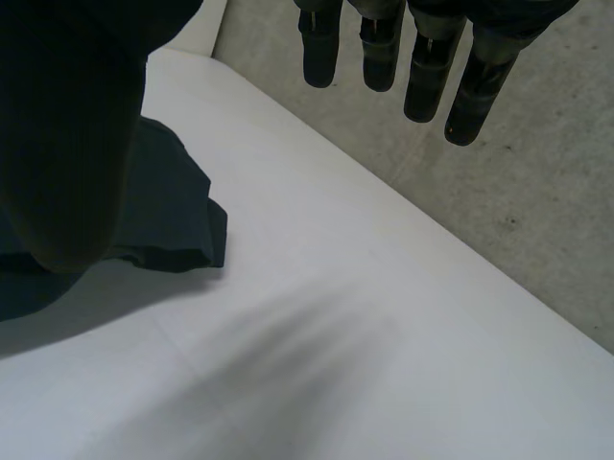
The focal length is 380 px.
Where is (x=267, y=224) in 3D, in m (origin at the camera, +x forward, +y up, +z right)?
(0.427, 0.002, -0.041)

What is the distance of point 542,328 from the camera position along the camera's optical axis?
0.526m

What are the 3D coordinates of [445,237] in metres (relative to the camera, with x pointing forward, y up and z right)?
(0.642, -0.018, 0.242)

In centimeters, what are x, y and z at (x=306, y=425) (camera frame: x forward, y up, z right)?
(25.1, -13.3, 0.2)

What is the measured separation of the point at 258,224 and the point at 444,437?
264 millimetres

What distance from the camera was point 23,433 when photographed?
0.185 meters

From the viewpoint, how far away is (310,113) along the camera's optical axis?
81.3 cm

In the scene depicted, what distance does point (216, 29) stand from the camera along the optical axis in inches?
35.54

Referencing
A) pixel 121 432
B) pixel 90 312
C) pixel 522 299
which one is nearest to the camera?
pixel 121 432

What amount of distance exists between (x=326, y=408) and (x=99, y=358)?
155 millimetres

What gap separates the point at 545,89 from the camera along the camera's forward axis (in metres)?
0.554

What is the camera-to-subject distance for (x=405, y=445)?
271mm

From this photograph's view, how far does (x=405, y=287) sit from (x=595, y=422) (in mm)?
237

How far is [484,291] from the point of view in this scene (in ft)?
1.759

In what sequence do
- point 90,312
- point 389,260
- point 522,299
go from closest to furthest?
point 90,312
point 389,260
point 522,299

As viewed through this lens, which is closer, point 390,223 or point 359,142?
point 390,223

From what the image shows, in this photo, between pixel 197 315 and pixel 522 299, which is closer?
pixel 197 315

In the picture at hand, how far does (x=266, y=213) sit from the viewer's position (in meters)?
0.448

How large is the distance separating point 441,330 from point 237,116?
48.4cm

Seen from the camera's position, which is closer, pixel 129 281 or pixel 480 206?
pixel 129 281

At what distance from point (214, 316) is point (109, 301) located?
7.5 centimetres

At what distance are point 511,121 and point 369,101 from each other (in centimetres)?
25.4

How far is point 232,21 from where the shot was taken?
0.899 metres
